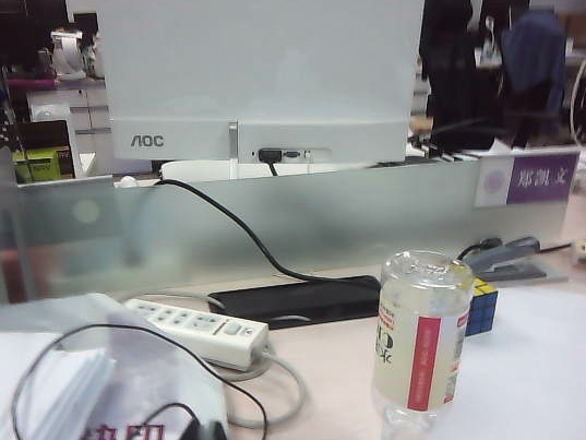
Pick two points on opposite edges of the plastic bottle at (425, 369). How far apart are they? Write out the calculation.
Actual size ≈ 5.8 cm
Edge pixels: (376, 365), (456, 372)
Apparent size = sqrt((456 - 376)^2 + (372 - 365)^2) = 80 px
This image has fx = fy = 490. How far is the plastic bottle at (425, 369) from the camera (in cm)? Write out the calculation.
Distance from the camera = focal length * actual size / apparent size = 490 * 5.8 / 80 = 35.5 cm
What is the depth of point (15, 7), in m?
3.79
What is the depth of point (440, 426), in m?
0.48
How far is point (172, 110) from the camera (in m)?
0.86
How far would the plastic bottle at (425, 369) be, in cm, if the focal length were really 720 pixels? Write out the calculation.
Distance from the camera = focal length * actual size / apparent size = 720 * 5.8 / 80 = 52.2 cm
